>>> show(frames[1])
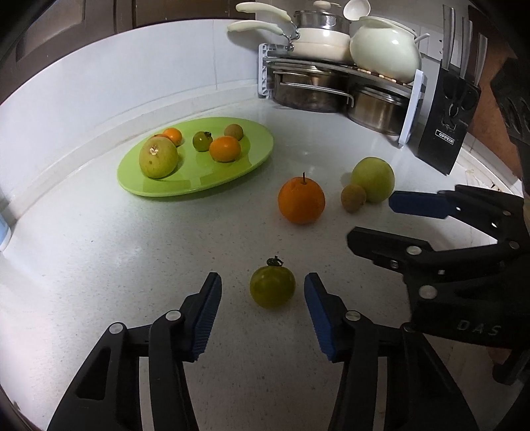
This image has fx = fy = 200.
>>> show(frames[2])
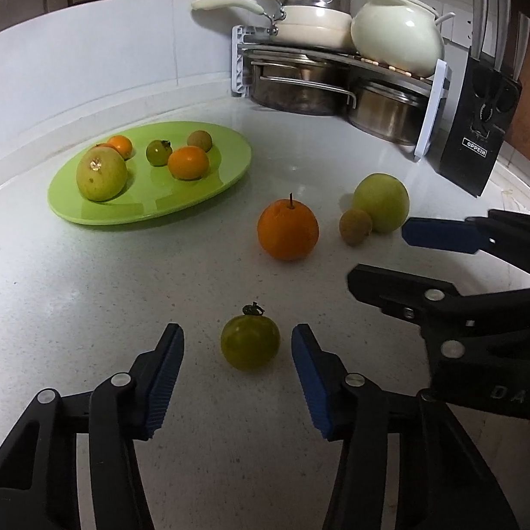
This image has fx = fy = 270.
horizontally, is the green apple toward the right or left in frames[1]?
right

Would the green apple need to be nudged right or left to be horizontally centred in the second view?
left

